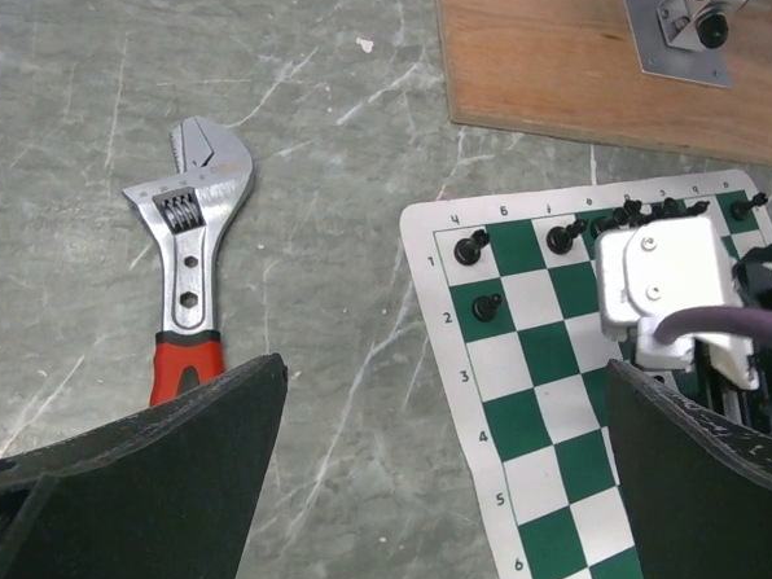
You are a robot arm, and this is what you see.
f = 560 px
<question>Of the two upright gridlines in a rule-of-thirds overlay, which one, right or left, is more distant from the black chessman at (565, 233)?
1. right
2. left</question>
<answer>2</answer>
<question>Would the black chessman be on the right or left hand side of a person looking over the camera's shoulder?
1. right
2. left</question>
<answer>1</answer>
